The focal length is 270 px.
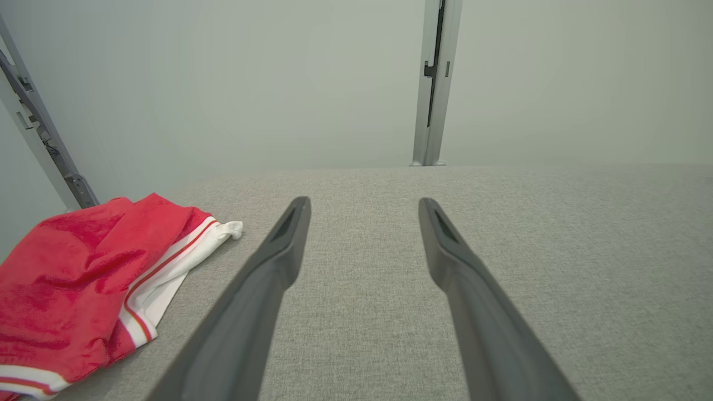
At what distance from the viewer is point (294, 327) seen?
8.20 inches

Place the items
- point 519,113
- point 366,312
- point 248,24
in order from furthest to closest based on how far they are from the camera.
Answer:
point 519,113 → point 248,24 → point 366,312

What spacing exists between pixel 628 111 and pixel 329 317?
967 mm

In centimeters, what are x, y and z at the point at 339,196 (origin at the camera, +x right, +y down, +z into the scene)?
(-2.3, 0.6, 36.6)

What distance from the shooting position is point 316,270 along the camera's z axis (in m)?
0.26

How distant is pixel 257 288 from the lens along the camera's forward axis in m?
0.07

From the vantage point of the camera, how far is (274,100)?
2.222ft

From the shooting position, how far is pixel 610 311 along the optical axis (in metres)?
0.21

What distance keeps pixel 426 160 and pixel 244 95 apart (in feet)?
1.67

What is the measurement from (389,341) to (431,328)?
34mm

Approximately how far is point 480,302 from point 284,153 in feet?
2.41

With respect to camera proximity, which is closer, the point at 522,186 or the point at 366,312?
the point at 366,312

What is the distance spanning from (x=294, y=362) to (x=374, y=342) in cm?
5.8

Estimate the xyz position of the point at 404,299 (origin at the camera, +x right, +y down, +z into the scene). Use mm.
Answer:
(39, 90, 225)

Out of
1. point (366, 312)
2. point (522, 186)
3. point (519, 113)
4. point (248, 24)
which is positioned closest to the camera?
point (366, 312)

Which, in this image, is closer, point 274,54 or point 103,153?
point 274,54

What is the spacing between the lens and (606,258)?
0.836 ft

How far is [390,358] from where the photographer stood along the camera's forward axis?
0.19 metres

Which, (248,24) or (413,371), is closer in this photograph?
(413,371)

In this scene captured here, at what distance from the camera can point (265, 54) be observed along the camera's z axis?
624 mm

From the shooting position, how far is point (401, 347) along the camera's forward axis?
19.3 centimetres

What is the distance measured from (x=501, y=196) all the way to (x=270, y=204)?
0.30 meters

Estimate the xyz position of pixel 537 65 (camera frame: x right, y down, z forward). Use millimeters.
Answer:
(441, -308, 651)
